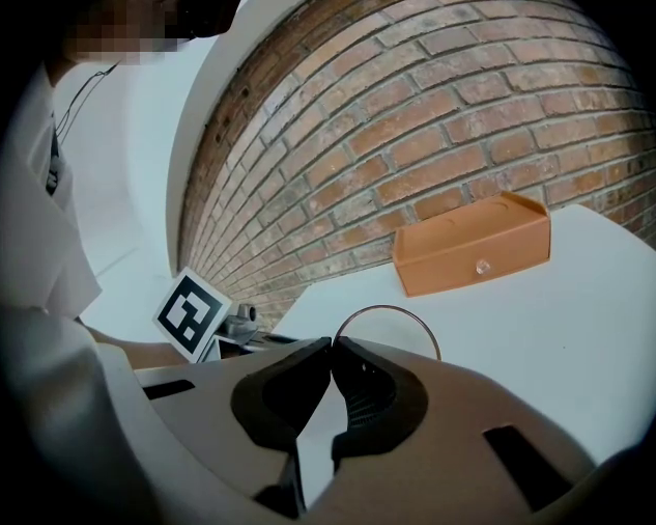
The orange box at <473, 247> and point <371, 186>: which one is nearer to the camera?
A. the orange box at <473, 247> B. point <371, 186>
A. the orange box at <473, 247>
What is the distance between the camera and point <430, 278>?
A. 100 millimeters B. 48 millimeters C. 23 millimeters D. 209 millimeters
D. 209 millimeters
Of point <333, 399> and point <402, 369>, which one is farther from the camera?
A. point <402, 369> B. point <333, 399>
B. point <333, 399>
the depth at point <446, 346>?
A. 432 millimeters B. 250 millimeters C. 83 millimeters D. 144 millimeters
D. 144 millimeters
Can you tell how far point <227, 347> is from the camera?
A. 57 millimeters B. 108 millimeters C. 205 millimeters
B. 108 millimeters
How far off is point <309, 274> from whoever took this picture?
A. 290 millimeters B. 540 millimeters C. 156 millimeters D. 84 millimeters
B. 540 millimeters
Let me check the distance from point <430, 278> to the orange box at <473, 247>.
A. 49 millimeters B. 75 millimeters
B. 75 millimeters
